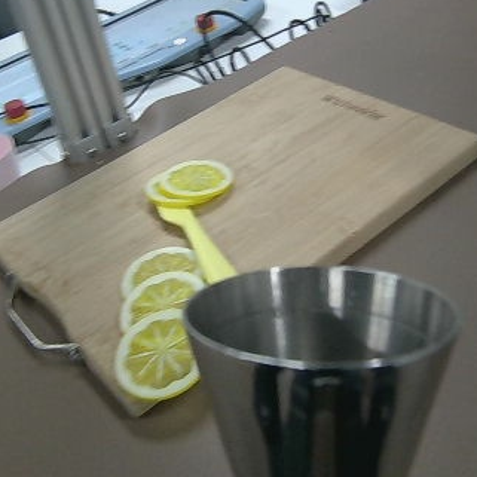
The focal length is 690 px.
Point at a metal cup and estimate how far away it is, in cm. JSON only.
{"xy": [335, 410], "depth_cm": 11.0}
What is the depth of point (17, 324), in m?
0.474
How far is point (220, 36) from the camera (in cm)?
104.8
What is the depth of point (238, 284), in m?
0.149
